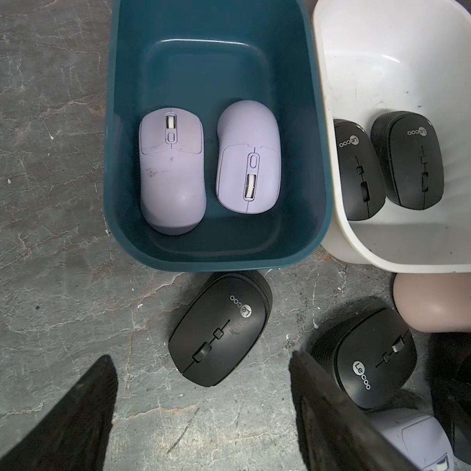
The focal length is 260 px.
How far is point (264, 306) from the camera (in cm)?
21.1
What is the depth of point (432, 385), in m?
0.233
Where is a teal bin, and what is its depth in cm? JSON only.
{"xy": [198, 56], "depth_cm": 28.1}
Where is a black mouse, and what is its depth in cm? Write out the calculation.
Position in the image: (221, 324)
Opposite edges: (192, 303), (252, 346)
Size in pixels = √((252 - 192)² + (346 - 303)²) = 74 px
Physical size ≈ 5.7 cm
Distance = focal length · physical size / size in pixels = 260 · 5.7 / 74 = 20.0 cm
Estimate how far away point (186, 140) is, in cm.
22.7
